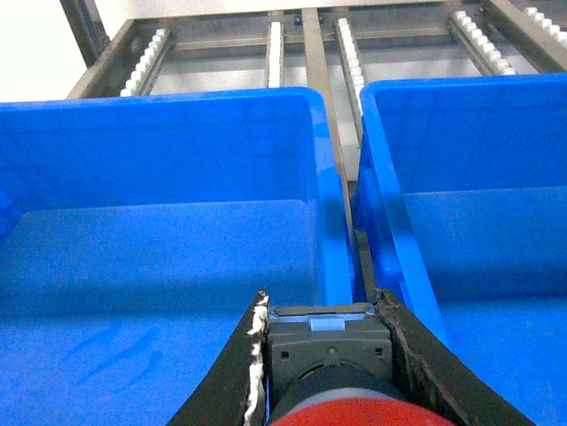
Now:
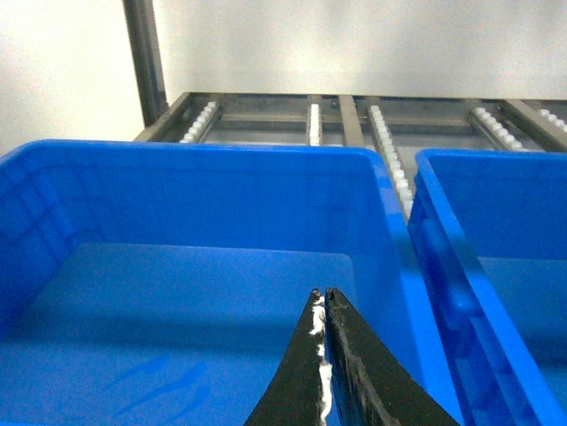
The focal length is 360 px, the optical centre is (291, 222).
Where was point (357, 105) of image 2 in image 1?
[323, 19]
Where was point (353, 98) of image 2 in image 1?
[318, 11]
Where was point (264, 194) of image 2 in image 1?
[203, 147]
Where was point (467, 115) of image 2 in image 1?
[446, 22]
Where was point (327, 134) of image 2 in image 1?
[292, 57]
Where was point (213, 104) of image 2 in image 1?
[162, 31]
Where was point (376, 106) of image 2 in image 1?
[345, 19]
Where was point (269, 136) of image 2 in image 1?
[230, 64]
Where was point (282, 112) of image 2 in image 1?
[240, 34]
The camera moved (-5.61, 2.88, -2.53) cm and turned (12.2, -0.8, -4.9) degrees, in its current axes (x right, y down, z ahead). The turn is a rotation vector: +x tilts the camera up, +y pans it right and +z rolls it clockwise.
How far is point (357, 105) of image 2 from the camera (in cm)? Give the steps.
In image 1: (323, 19)
Lens distortion: small
Corrected for the turn = (323, 19) rotated by (-12.2, 0.8, 4.9) degrees = (338, 113)
Shift in x = 338 - 357 = -19 px
Pixels from centre = 338 - 291 = 47 px
Depth = (focal length · move right - pixels from centre · move ahead) / shift = (360 · (-5.61) - 47 · (-2.53)) / (-19) = (-2019.6 - (-118.91)) / (-19) = -1900.69 / (-19) = 100.0 cm
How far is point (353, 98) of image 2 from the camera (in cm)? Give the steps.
In image 1: (318, 11)
Lens distortion: small
Corrected for the turn = (318, 11) rotated by (-12.2, 0.8, 4.9) degrees = (334, 106)
Shift in x = 334 - 353 = -19 px
Pixels from centre = 334 - 291 = 43 px
Depth = (focal length · move right - pixels from centre · move ahead) / shift = (360 · (-5.61) - 43 · (-2.53)) / (-19) = (-2019.6 - (-108.79)) / (-19) = -1910.81 / (-19) = 100.6 cm
